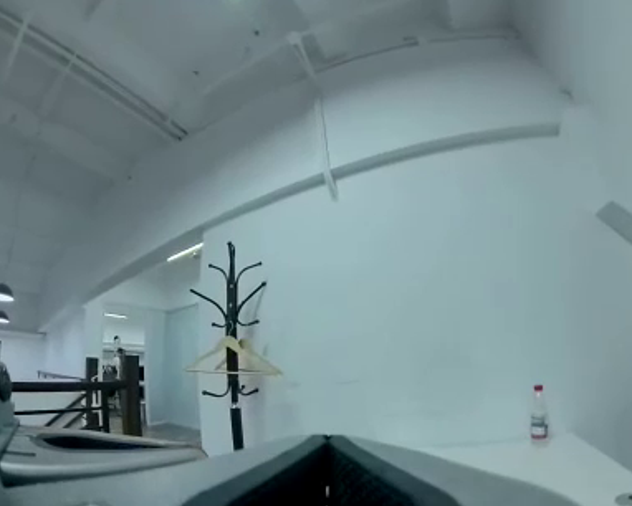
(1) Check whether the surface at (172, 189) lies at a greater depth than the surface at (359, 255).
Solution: yep
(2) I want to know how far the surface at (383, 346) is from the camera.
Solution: Close to 1.03 m.
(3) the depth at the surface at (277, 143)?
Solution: Looks like 1.77 m.
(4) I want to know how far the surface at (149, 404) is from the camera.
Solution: Somewhere near 3.65 m.
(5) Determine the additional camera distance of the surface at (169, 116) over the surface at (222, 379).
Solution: Approximately 0.96 m.
